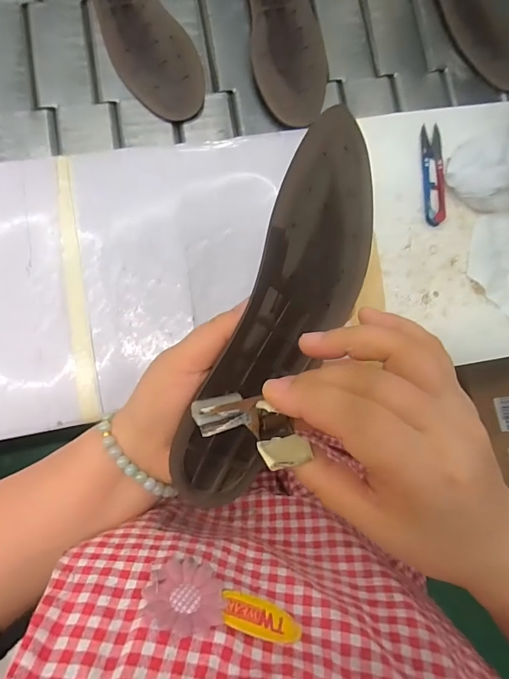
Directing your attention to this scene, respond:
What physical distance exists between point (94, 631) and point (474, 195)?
43.2 cm

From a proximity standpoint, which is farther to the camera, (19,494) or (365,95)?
(365,95)

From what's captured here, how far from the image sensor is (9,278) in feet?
1.200

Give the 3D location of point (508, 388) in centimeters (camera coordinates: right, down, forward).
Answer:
(36.6, 7.1, 58.9)

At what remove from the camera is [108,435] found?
0.245m

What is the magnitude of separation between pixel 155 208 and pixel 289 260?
196 mm

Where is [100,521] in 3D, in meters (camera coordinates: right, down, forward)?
(-0.094, 0.111, 0.248)

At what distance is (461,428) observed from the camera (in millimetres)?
173

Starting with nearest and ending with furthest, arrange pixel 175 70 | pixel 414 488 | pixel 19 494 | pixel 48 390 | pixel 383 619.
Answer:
1. pixel 414 488
2. pixel 383 619
3. pixel 19 494
4. pixel 48 390
5. pixel 175 70

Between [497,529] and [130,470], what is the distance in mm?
191

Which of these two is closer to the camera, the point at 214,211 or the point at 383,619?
the point at 383,619

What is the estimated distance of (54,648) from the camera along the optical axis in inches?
6.75

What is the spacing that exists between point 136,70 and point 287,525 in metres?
0.471

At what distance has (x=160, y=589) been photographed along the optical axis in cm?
19.4

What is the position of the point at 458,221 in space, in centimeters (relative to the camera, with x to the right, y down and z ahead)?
(19.8, -11.4, 39.6)

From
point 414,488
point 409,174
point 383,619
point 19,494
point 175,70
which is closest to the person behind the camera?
point 414,488

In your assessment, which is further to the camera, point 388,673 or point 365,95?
point 365,95

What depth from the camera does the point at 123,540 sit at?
0.225 meters

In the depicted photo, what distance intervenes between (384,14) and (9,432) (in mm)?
609

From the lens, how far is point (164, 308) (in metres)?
0.370

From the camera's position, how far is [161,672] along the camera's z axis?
6.63 inches

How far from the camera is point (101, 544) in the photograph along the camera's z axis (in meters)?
0.222

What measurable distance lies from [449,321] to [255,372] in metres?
0.229
